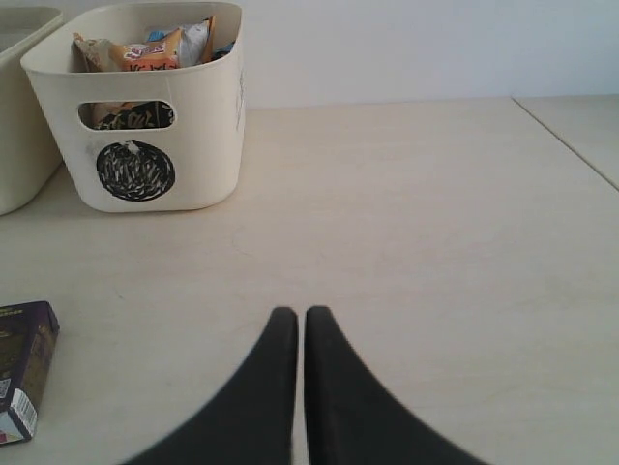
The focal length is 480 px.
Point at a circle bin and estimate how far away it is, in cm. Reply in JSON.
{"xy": [208, 127], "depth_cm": 41.4}
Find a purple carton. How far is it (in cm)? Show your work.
Position in the image: (21, 372)
Edges: (29, 302), (29, 440)
Apparent size = 440 - 302 = 138 px
Real size ≈ 8.8 cm
Distance = focal length * real size / apparent size = 480 * 8.8 / 138 = 30.6 cm
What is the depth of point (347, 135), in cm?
59.7
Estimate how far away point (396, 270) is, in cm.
39.0
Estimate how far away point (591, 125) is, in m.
0.610
